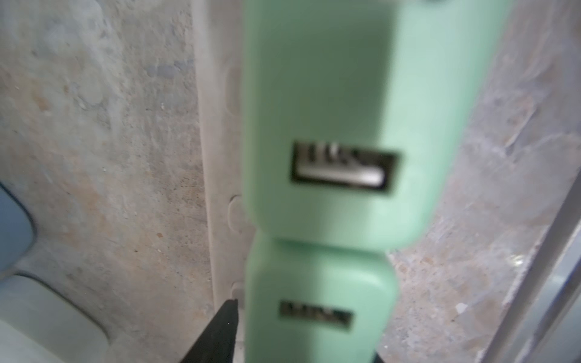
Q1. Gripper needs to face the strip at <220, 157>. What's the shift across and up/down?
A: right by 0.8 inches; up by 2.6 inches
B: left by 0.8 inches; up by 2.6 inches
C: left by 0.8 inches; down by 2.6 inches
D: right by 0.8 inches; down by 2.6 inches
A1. B

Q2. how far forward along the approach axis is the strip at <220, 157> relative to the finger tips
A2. 0.4 inches.

